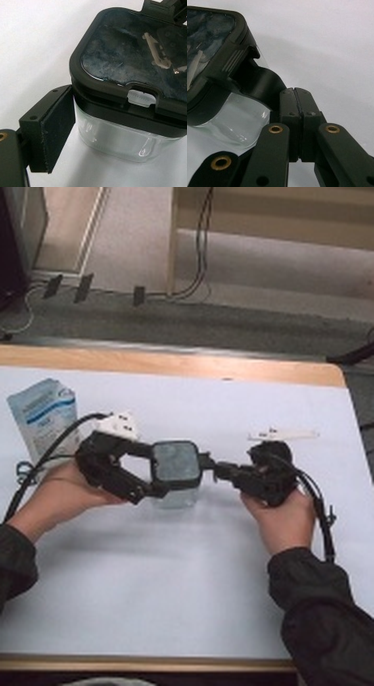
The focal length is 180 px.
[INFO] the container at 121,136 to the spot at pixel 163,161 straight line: 5.8cm
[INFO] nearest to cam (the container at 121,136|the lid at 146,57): the lid
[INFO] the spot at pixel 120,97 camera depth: 7.6cm
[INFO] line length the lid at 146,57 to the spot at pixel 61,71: 13.1cm
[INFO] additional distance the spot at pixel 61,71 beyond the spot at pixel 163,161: 5.4cm
